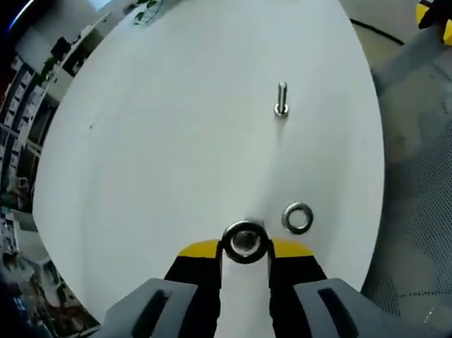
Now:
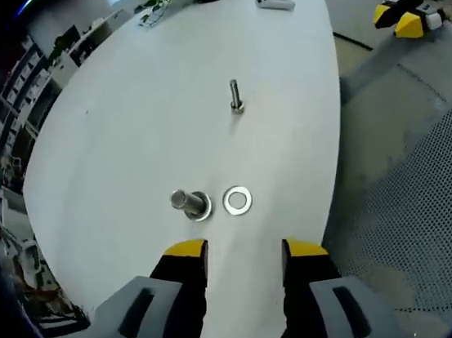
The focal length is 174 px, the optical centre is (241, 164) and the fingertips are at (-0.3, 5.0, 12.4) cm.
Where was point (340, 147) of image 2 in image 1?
[384, 148]
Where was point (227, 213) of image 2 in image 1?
[286, 231]
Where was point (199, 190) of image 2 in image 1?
[252, 211]
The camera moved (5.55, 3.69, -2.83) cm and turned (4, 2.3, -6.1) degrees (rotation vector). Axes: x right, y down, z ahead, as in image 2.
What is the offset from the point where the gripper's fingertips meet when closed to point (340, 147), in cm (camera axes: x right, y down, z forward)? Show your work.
Match in image 1: (384, 148)
Lens distortion: too large to triangulate
Depth by eye ≈ 23.7 cm
Right of the camera ≈ 15.3 cm
Down from the camera ≈ -2.6 cm
Offset = (right, down, depth) - fingertips = (15.3, -2.6, 23.7) - (-0.3, 5.0, 12.4) = (15.6, -7.6, 11.3) cm
Is that point where the fingertips would close? no
